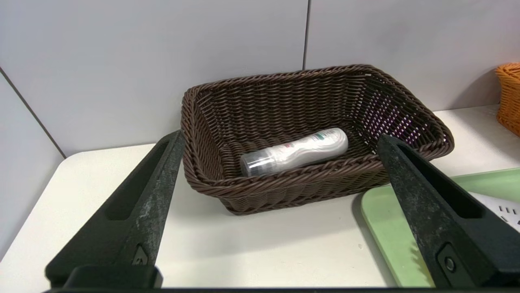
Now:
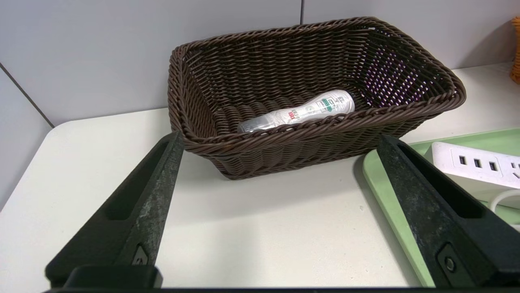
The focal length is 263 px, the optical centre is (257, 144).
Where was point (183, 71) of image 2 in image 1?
[194, 111]
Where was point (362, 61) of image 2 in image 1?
[359, 103]
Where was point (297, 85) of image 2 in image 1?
[299, 124]
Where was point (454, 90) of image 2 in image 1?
[443, 138]
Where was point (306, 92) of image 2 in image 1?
[307, 130]
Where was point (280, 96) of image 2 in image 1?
[282, 133]
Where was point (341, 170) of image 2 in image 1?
[340, 208]
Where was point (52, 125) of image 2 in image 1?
[64, 156]
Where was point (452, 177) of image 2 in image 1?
hidden
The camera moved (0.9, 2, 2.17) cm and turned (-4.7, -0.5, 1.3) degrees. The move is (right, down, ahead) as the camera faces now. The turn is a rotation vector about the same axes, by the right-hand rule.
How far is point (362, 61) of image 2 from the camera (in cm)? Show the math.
Same point in image 1: (359, 103)
Lens distortion: small
With the camera's turn undone = (359, 103) rotated by (4.7, 0.5, -1.3) degrees = (362, 78)
Parallax in y = 78 - 61 = 17 px
Pixels from centre = 78 - 144 = -66 px
Depth = (focal length · move down - pixels from centre · move ahead) / parallax = (263 · 2 - (-66) · 2.17) / 17 = (526 - (-143.22)) / 17 = 669.22 / 17 = 39.4 cm
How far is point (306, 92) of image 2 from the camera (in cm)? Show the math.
Same point in image 1: (307, 130)
Lens distortion: small
With the camera's turn undone = (307, 130) rotated by (4.7, 0.5, -1.3) degrees = (309, 107)
Parallax in y = 107 - 92 = 15 px
Pixels from centre = 107 - 144 = -37 px
Depth = (focal length · move down - pixels from centre · move ahead) / parallax = (263 · 2 - (-37) · 2.17) / 15 = (526 - (-80.29)) / 15 = 606.29 / 15 = 40.4 cm
